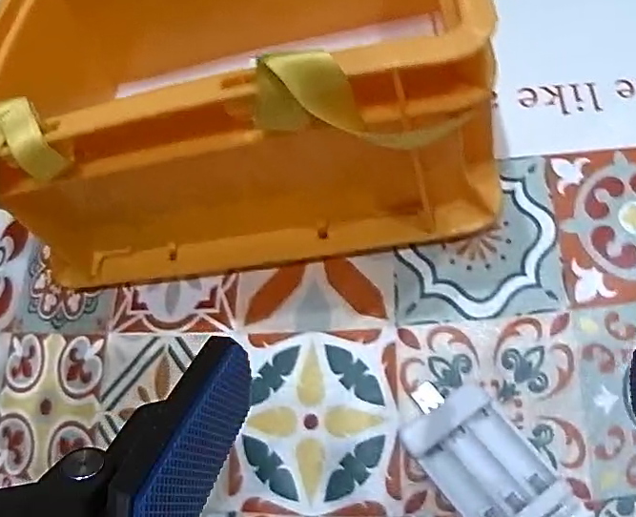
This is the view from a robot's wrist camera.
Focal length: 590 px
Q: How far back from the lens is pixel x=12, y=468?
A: approx. 339 millimeters
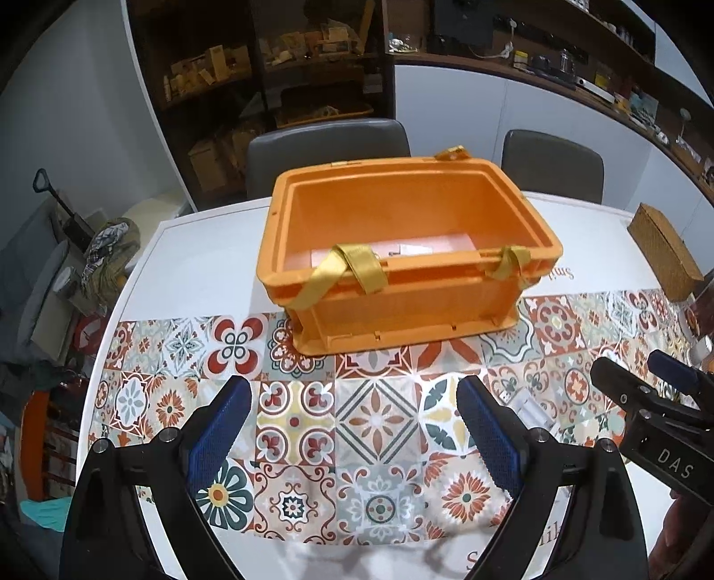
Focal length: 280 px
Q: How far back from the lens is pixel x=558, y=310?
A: approx. 337 millimeters
